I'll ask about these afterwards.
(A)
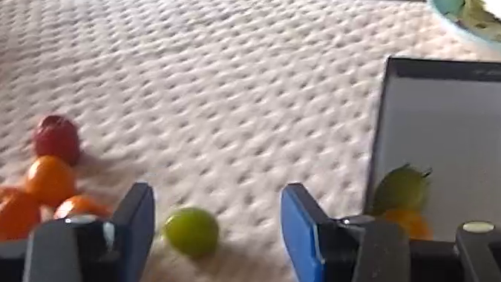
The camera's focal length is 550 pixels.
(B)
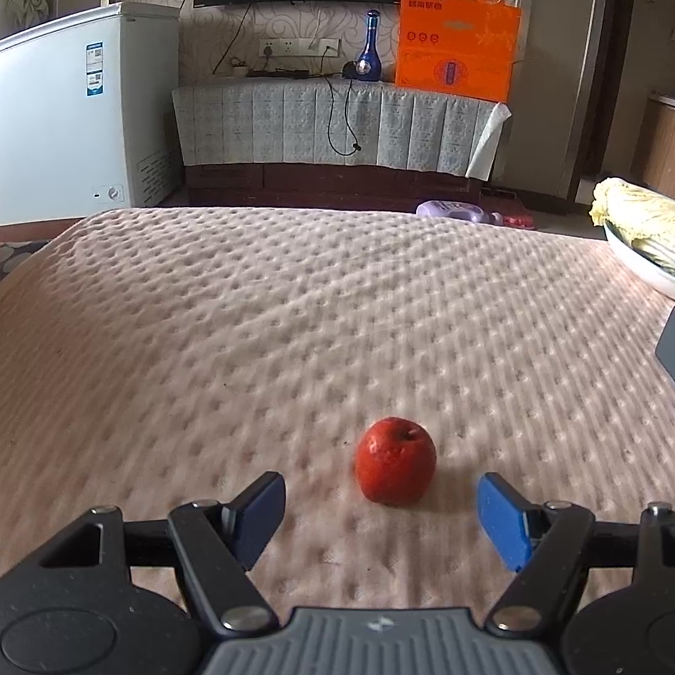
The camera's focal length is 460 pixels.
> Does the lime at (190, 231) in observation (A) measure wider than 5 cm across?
No.
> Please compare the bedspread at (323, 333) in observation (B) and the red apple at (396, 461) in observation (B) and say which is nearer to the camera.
The red apple.
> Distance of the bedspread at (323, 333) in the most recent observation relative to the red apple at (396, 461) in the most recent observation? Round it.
13 cm.
